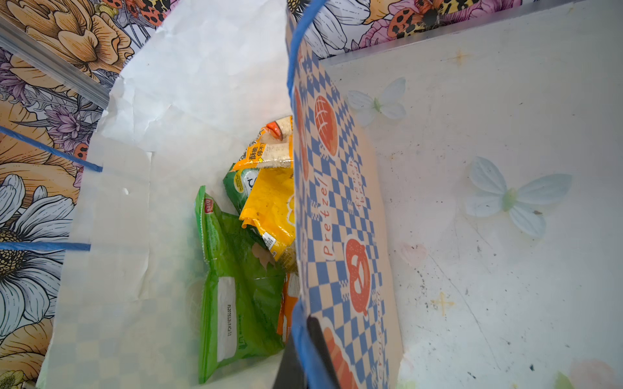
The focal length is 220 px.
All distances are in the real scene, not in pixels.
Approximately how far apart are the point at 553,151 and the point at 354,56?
35.7 cm

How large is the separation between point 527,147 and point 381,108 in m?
0.212

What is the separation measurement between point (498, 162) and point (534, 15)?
0.796 feet

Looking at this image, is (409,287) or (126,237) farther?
(409,287)

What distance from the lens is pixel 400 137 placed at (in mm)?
366

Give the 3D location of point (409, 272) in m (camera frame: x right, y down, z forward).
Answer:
(0.147, 0.088, 0.306)

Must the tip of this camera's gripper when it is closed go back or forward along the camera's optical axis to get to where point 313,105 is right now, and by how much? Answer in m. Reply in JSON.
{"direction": "forward", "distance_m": 0.043}

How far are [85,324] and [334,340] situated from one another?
176 mm

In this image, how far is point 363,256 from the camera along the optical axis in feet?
0.584

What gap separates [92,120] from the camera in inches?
25.99

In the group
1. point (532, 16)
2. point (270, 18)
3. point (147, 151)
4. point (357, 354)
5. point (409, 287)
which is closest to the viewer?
point (357, 354)

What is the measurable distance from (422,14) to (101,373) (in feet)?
2.014

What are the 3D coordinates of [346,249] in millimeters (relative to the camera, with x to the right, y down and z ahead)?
(28, 28, 147)

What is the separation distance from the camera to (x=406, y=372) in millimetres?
276

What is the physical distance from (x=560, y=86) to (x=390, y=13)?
0.283 metres

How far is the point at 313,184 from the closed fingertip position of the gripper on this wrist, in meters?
0.066

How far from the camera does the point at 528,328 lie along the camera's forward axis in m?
0.249

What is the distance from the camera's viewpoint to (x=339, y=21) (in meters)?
0.424

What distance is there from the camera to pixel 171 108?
0.231 metres

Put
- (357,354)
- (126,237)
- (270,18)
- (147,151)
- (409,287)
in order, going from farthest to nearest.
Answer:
(409,287), (147,151), (126,237), (270,18), (357,354)

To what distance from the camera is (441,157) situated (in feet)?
1.096

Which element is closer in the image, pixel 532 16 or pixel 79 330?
pixel 79 330

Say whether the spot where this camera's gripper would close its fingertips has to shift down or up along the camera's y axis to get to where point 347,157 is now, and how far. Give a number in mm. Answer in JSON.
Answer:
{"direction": "up", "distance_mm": 89}

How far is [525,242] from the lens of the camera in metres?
0.271

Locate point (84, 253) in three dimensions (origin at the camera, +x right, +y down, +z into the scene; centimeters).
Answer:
(-17.1, 3.4, 16.9)

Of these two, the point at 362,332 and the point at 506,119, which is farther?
the point at 506,119

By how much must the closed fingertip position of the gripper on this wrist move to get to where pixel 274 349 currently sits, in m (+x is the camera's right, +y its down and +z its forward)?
(-0.036, 0.108, 0.161)
